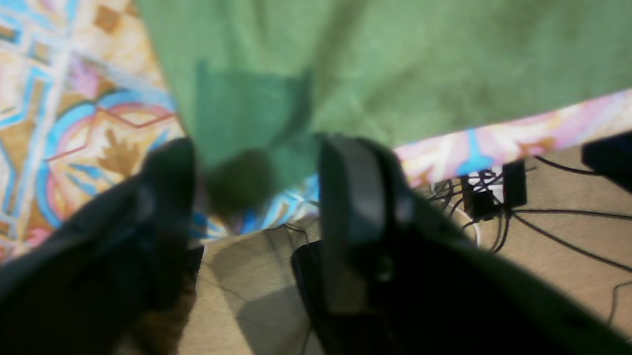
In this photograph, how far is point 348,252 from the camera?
0.09 metres

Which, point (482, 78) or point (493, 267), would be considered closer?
point (493, 267)

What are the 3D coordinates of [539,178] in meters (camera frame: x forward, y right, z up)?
(0.900, 0.460, -0.004)

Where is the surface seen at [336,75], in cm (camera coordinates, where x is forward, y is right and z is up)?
(13.9, 0.7, 3.4)

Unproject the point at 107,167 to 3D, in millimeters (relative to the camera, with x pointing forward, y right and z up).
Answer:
(151, -82, 4)

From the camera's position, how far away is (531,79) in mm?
144

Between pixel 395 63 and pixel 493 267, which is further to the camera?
pixel 395 63

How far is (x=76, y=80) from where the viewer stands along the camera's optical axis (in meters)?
0.14

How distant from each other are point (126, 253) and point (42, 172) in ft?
0.34

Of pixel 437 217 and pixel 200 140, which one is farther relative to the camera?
pixel 200 140

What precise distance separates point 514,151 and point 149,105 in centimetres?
13.4

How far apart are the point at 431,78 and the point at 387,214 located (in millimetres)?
73

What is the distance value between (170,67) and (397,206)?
3.78 inches

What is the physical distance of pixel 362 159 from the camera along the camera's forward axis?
0.09m

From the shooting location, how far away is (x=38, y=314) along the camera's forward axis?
0.197 ft

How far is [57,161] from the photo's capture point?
0.15 meters

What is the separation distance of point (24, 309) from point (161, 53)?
0.10 metres

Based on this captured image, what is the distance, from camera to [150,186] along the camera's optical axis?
0.288 ft

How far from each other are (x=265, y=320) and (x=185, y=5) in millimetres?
964

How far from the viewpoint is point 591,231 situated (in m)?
0.94

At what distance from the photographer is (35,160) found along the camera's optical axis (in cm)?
15.0
